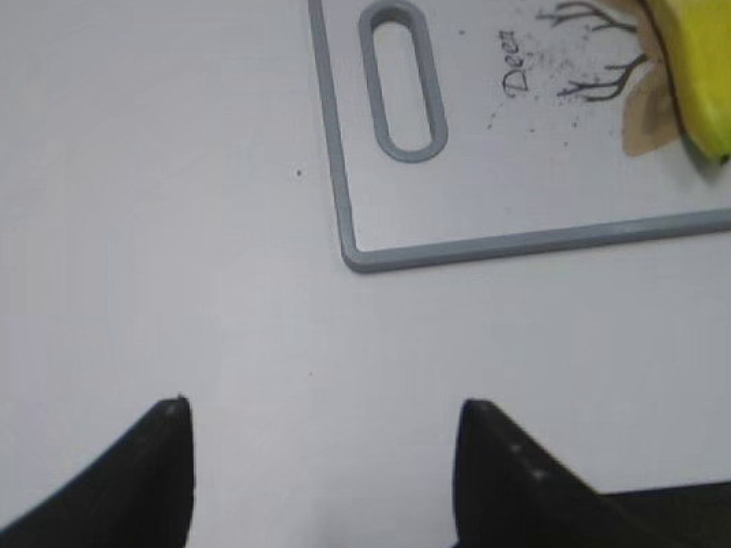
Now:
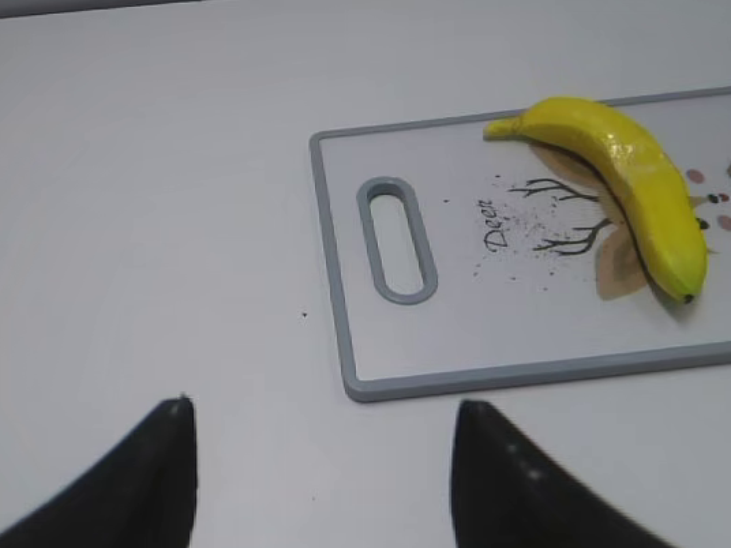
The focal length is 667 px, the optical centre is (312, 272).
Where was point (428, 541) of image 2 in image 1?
[425, 416]
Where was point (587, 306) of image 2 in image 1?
[610, 163]
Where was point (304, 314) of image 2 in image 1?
[299, 172]
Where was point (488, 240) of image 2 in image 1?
[507, 83]
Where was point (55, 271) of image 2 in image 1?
[15, 119]
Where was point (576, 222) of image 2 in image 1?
[608, 59]
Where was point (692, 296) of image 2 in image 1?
[728, 156]
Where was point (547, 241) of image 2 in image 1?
[573, 84]
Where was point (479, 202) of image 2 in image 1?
[499, 33]
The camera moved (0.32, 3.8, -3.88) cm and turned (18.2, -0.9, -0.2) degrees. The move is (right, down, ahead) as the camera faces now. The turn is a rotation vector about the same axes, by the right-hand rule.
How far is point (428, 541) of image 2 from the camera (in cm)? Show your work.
In image 1: (425, 416)
Lens distortion: small
Corrected for the turn = (425, 416) rotated by (-18.2, 0.9, 0.2) degrees = (451, 664)
Shift in y = 664 − 541 = 123 px
Pixels from centre = 664 − 272 = 392 px
Depth = (focal length × move down − pixels from centre × move ahead) ÷ shift = (667 × 3.8 − 392 × (-3.88)) ÷ 123 = (2534.6 − (-1520.96)) ÷ 123 = 4055.56 ÷ 123 = 33.0 cm
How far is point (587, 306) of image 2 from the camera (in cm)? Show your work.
In image 1: (610, 163)
Lens distortion: small
Corrected for the turn = (610, 163) rotated by (-18.2, 0.9, 0.2) degrees = (622, 378)
Shift in y = 378 − 306 = 72 px
Pixels from centre = 378 − 272 = 106 px
Depth = (focal length × move down − pixels from centre × move ahead) ÷ shift = (667 × 3.8 − 106 × (-3.88)) ÷ 72 = (2534.6 − (-411.28)) ÷ 72 = 2945.88 ÷ 72 = 40.9 cm
